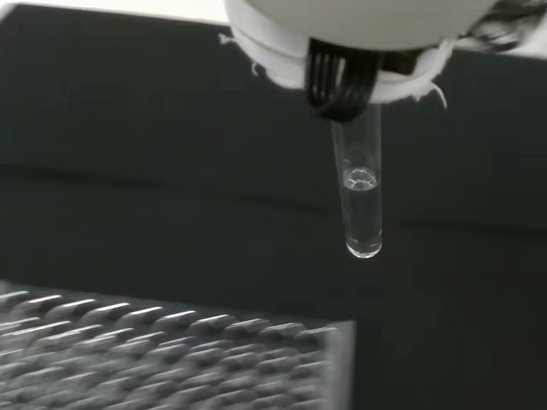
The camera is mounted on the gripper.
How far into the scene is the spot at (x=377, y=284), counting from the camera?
approximately 0.47 m
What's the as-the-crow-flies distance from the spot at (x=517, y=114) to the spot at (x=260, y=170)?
approximately 0.34 m
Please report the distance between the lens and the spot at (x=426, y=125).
approximately 0.63 m
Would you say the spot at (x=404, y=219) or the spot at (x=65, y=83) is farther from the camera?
the spot at (x=65, y=83)
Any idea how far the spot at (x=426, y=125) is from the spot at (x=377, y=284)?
approximately 0.25 m
